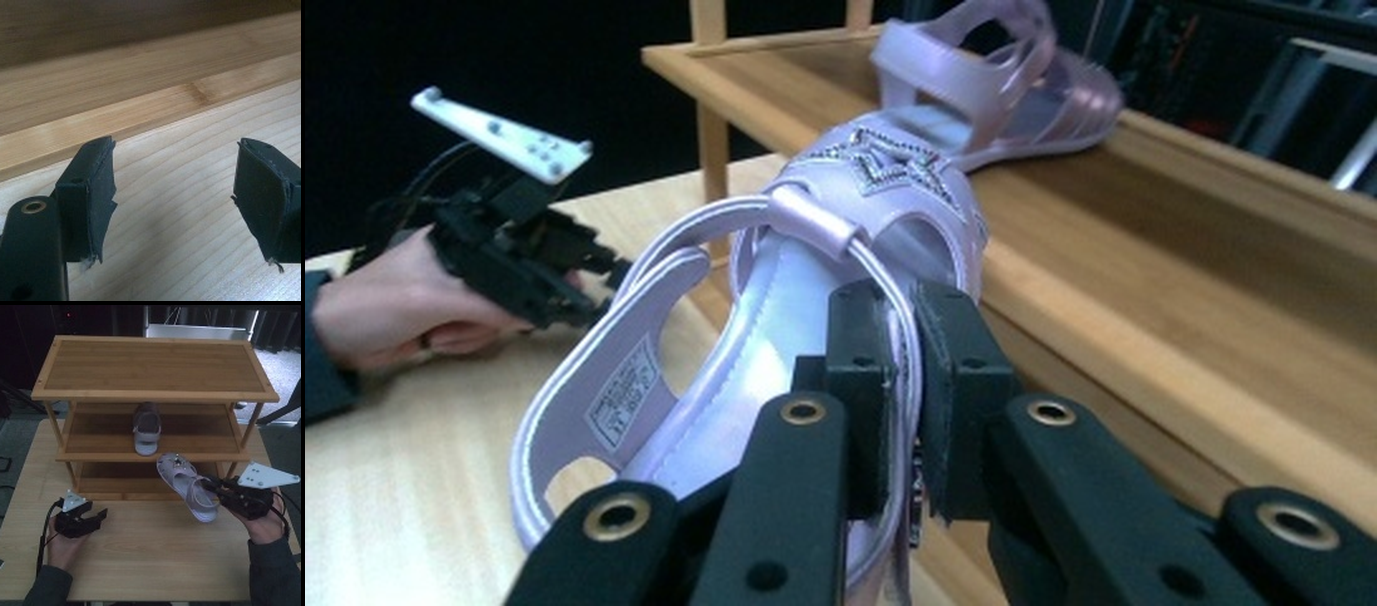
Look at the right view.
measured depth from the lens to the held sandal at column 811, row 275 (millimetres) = 134
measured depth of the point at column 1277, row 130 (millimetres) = 1863
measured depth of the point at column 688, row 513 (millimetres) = 63
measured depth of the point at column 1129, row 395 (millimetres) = 167
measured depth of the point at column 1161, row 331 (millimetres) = 184
